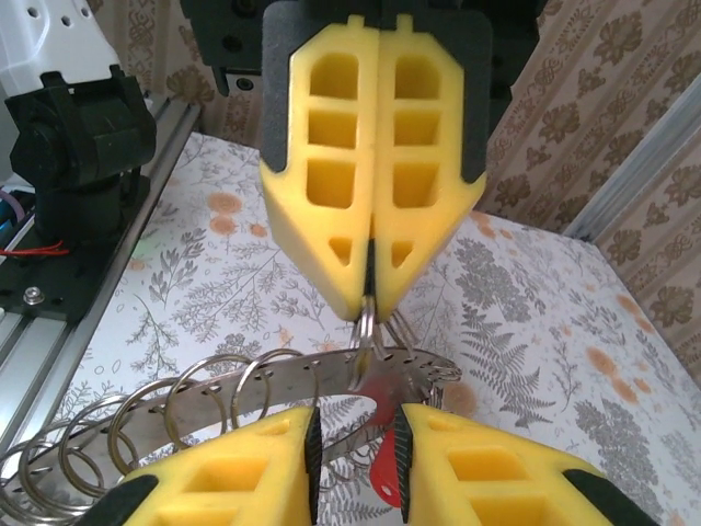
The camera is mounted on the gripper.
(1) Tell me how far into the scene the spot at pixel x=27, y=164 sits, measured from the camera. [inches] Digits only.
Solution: 12.0
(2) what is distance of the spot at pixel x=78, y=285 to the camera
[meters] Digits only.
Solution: 0.345
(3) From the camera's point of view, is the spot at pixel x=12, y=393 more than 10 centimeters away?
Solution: Yes.
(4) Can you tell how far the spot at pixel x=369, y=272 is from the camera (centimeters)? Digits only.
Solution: 9.5
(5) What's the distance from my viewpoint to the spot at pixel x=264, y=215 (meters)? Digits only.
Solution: 0.506
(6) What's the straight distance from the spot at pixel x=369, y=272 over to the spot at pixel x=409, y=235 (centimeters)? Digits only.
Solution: 1.2
